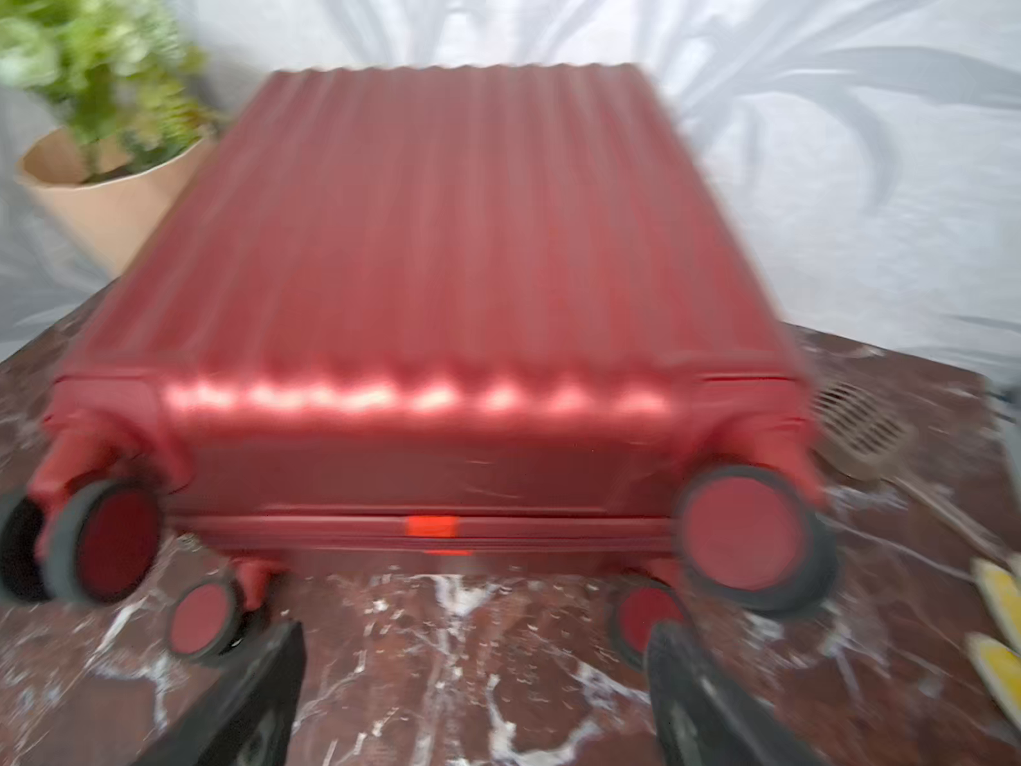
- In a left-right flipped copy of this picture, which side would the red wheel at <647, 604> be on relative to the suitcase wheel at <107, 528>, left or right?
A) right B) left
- B) left
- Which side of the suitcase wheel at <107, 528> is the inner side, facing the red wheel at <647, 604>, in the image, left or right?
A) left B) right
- B) right
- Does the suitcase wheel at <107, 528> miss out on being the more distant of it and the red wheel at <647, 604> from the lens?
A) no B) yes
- B) yes
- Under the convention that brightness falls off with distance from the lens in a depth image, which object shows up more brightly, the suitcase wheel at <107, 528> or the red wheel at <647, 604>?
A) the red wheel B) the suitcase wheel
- B) the suitcase wheel
